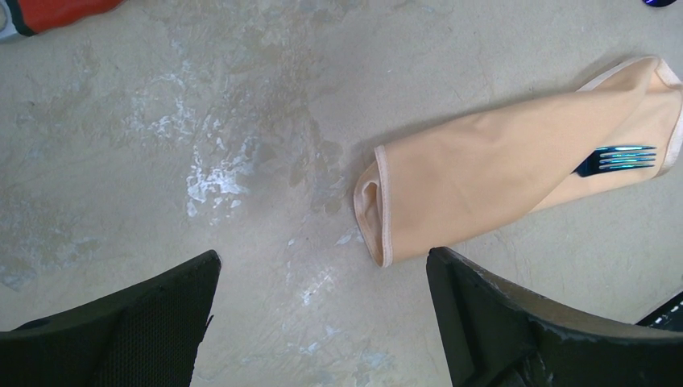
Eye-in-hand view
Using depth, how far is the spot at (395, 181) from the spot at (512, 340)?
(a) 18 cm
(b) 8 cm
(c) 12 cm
(a)
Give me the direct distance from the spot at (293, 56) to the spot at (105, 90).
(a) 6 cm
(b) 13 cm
(b)
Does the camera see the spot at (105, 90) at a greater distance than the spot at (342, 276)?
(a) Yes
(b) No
(b)
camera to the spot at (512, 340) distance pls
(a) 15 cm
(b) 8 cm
(b)
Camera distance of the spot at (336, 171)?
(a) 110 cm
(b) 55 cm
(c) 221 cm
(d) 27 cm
(d)
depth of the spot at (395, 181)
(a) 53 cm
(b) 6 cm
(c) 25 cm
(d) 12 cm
(c)
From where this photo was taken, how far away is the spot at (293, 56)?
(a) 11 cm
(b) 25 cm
(b)
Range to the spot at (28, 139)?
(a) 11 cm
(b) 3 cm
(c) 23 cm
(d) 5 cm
(c)
